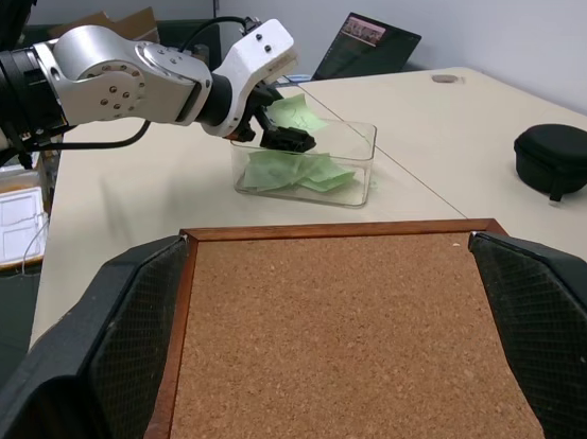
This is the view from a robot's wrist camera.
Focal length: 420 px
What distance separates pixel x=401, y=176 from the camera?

About 47.9 cm.

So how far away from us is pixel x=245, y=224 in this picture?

About 39.0 cm from the camera.

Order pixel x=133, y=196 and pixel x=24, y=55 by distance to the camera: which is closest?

Pretty sure it's pixel x=24, y=55.

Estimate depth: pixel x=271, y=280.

About 31.8 cm.

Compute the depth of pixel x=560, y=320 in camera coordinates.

Pixel x=560, y=320 sits about 7.0 cm away.

